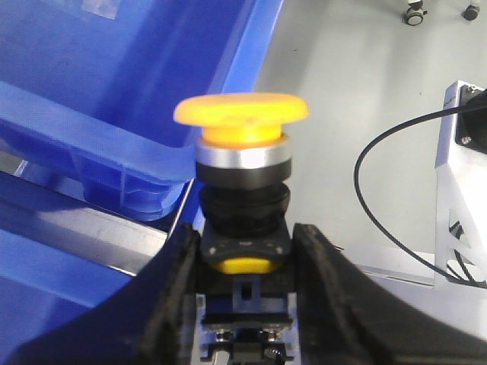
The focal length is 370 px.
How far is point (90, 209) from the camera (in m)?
0.290
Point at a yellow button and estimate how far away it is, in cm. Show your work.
Position in the image: (236, 121)
Edge pixels: (182, 123), (304, 117)
Apparent size = √((304 - 182)² + (123 - 117)²) = 122 px
Real size ≈ 3.4 cm
Depth = focal length · real size / apparent size = 370 · 3.4 / 122 = 10.3 cm
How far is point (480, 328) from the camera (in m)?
0.510
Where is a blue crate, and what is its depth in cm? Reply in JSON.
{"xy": [97, 72], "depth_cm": 33.6}
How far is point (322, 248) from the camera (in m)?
0.097
